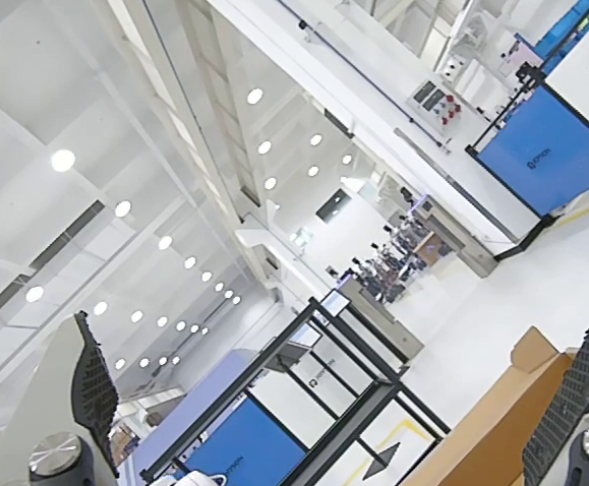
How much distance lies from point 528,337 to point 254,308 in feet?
19.606

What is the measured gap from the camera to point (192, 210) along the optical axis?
672.4 centimetres

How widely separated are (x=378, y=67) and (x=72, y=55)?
2394 millimetres

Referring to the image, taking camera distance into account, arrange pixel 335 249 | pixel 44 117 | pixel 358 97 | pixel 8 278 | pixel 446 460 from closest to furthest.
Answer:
pixel 446 460, pixel 358 97, pixel 44 117, pixel 8 278, pixel 335 249

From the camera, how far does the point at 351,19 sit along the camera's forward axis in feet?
11.079

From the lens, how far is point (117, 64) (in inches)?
173.47

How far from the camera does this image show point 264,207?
628.6 cm

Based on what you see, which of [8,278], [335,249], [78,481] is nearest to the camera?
[78,481]

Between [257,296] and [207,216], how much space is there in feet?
4.153

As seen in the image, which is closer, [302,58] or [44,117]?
[302,58]

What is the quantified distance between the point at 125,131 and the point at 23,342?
2742mm

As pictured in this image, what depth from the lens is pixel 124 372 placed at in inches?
253.98

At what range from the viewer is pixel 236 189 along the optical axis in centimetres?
645.5

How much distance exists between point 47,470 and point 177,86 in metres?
4.593

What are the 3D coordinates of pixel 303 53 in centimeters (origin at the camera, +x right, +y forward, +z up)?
(6.6, 336.6, 122.4)

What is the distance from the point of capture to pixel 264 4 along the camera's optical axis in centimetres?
326.5

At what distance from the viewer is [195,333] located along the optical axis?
6.598m

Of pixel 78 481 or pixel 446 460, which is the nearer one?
pixel 78 481

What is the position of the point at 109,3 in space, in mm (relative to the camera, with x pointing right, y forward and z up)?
(-1297, 3739, 1664)

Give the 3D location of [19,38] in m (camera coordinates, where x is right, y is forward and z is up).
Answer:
(-1.891, 3.691, 1.396)

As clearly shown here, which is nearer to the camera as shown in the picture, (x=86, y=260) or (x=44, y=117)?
(x=44, y=117)

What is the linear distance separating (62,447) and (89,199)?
18.359ft

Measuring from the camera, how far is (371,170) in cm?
609.0
